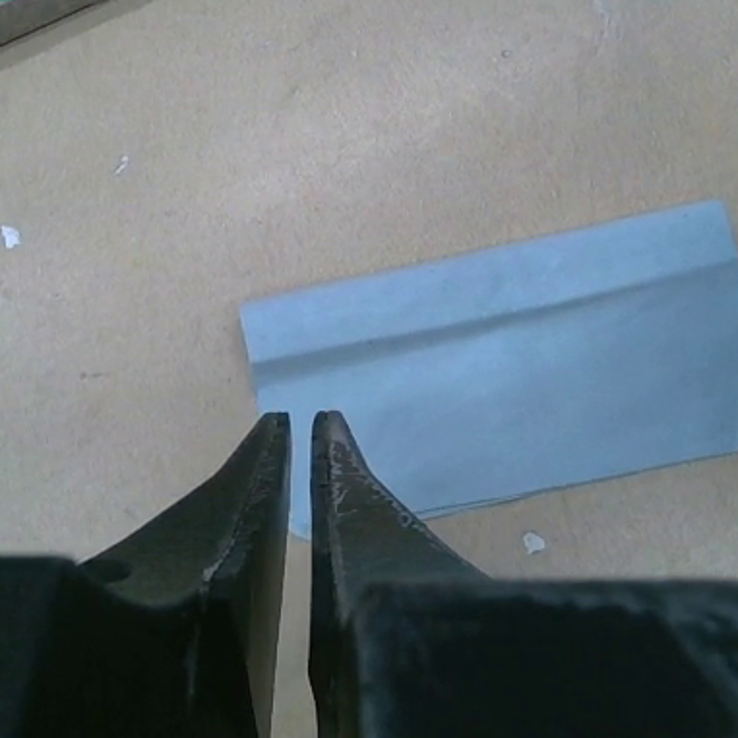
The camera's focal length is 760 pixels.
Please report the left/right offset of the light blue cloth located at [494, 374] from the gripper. Right 4.9 centimetres
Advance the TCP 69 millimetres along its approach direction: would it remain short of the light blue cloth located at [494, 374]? Nope
